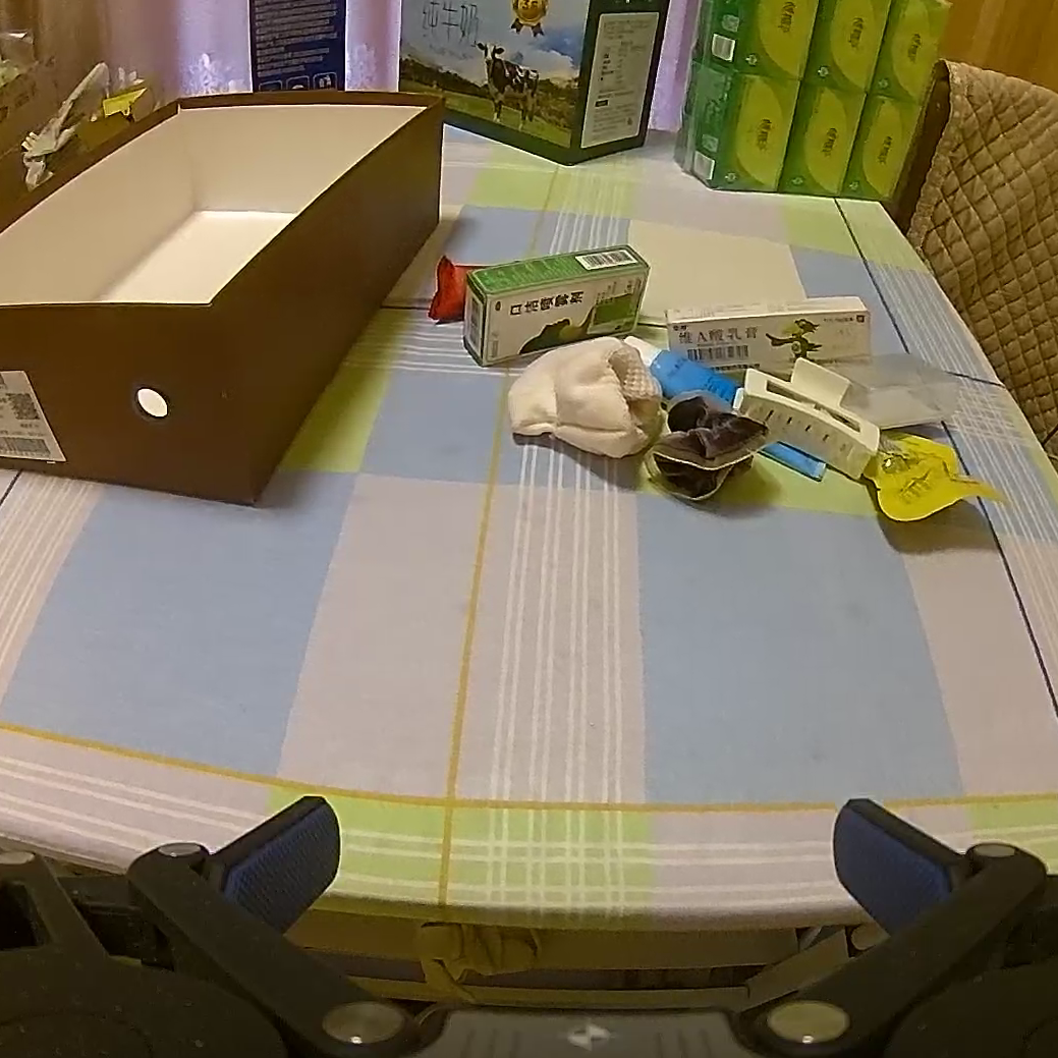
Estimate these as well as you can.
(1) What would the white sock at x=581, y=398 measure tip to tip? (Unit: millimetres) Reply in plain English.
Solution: The maximum extent of the white sock at x=581, y=398 is roughly 84 mm.
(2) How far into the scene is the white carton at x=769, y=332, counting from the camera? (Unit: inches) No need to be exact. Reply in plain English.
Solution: The depth of the white carton at x=769, y=332 is 17 in.
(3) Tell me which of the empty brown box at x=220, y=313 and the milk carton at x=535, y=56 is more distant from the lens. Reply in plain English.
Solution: Checking the empty brown box at x=220, y=313 against the milk carton at x=535, y=56, the farther from the camera turns out to be the milk carton.
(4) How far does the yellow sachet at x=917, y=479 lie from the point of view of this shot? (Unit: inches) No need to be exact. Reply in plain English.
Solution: The yellow sachet at x=917, y=479 sits 16 in from the camera.
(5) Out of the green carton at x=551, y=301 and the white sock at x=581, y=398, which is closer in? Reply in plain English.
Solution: Of the green carton at x=551, y=301 and the white sock at x=581, y=398, nearest the camera position is the white sock.
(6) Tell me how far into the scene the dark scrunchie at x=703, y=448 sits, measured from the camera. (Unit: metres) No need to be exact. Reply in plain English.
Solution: In camera coordinates, the dark scrunchie at x=703, y=448 has a depth of 0.37 m.
